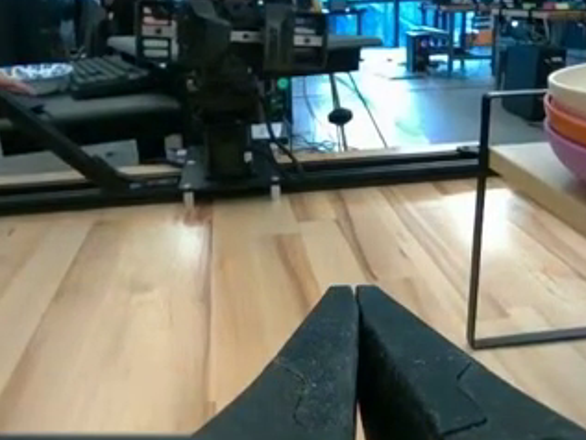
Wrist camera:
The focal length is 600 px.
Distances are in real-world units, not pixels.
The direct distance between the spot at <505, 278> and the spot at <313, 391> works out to 49.0 cm.
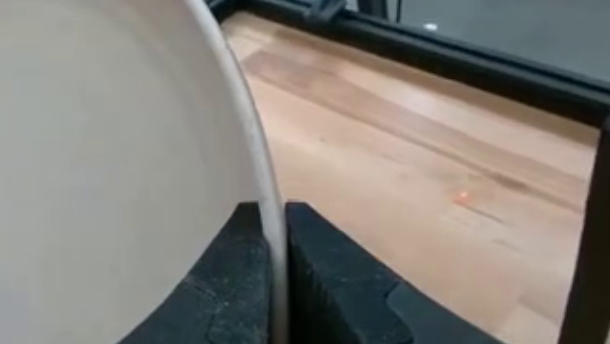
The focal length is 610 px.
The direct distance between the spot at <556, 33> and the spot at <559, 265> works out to 168.8 cm.
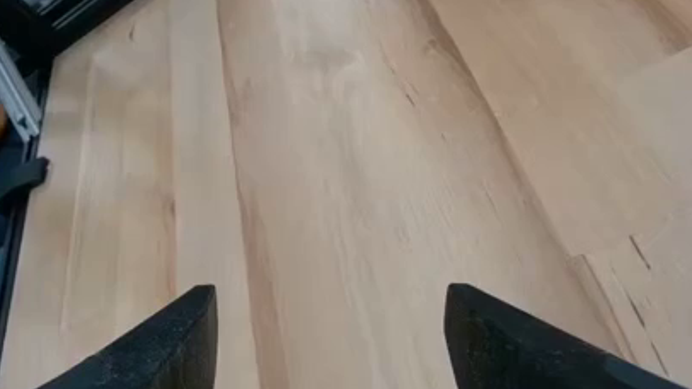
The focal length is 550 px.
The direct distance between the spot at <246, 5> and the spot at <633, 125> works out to 27.8 cm.
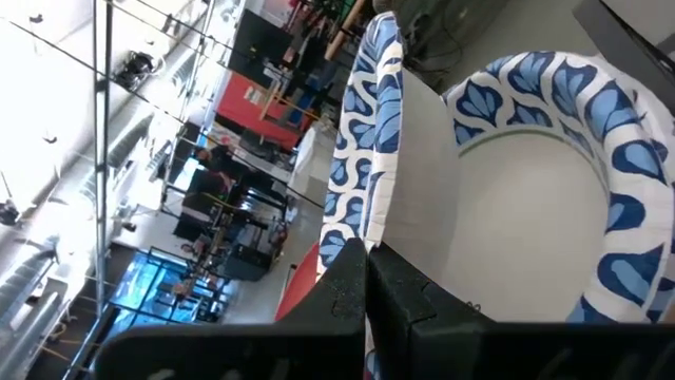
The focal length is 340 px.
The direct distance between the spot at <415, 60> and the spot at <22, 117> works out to 376.4 cm.
